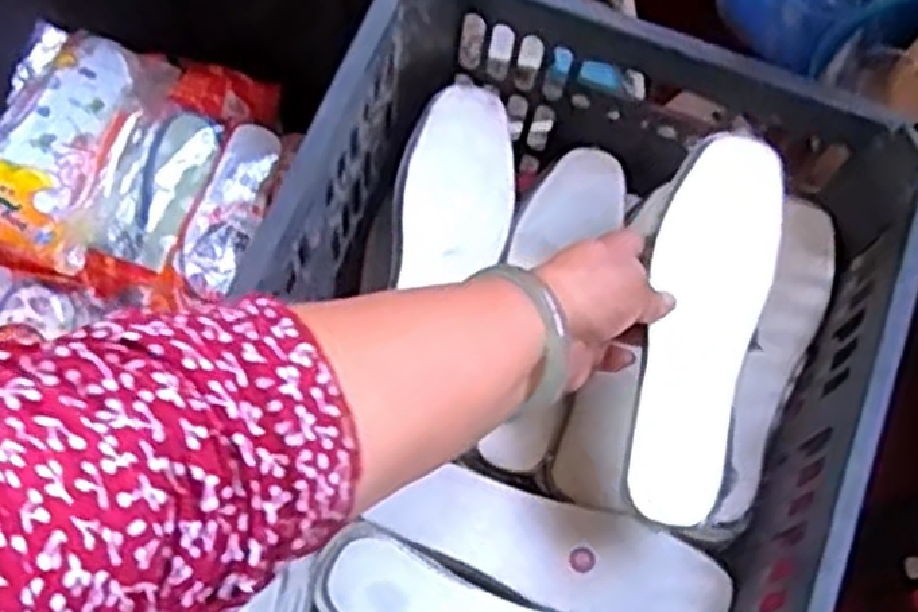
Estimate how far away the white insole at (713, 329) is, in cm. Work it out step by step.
Endpoints: (713, 135), (701, 526)
Physical size ≈ 21.9 cm
Size in pixels = √((713 − 701)² + (526 − 135)²) = 391 px
Focal length ≈ 1030 px
Depth = focal length × physical size / size in pixels = 1030 × 21.9 / 391 = 57.7 cm
